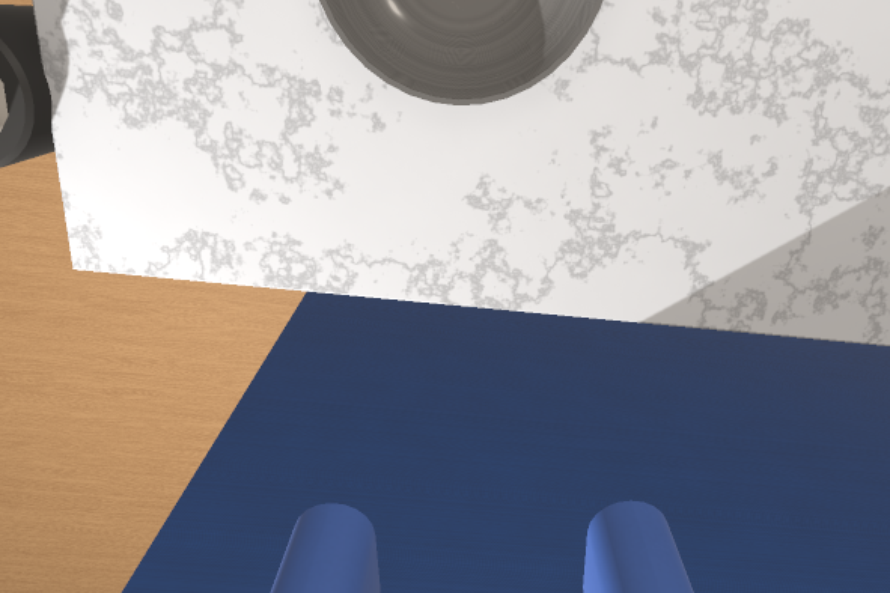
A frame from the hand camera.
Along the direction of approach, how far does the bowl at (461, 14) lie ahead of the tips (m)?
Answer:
Approximately 0.315 m.
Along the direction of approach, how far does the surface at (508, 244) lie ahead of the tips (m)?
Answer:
Approximately 0.318 m.
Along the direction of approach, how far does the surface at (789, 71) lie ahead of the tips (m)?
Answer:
Approximately 0.320 m.
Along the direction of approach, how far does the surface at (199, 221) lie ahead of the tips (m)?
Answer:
Approximately 0.317 m.
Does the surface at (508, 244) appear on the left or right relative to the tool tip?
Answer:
Right.
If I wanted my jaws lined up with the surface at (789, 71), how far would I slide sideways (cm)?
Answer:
Right 18.1 cm.
